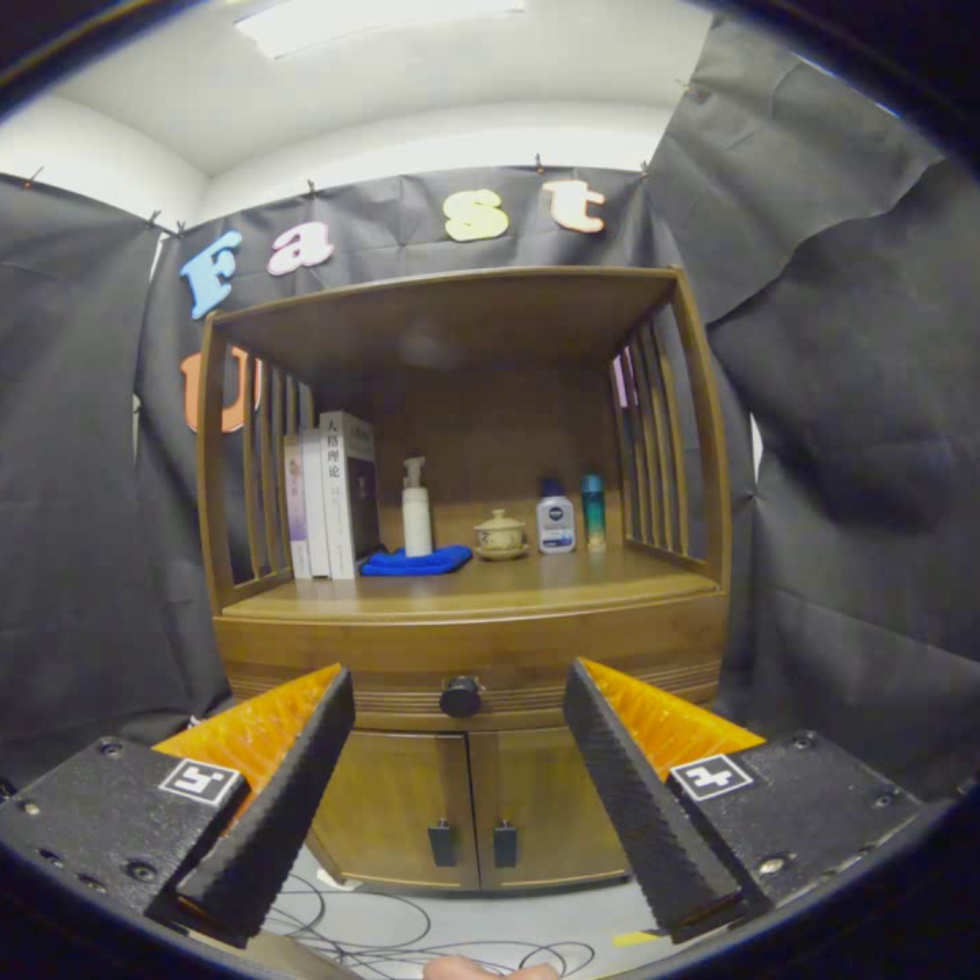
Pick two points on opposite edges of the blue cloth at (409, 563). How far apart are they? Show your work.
Physical size ≈ 16.9 cm
Opposite edges: (361, 568), (470, 557)
Size in pixels = √((470 − 361)² + (568 − 557)²) = 110 px
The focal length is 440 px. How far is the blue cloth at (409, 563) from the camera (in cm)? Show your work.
Depth = focal length × physical size ÷ size in pixels = 440 × 16.9 ÷ 110 = 67.6 cm
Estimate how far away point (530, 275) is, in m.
0.432
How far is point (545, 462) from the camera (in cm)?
74.2
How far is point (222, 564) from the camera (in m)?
0.438
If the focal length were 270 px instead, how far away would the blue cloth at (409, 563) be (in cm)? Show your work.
Depth = focal length × physical size ÷ size in pixels = 270 × 16.9 ÷ 110 = 41.5 cm
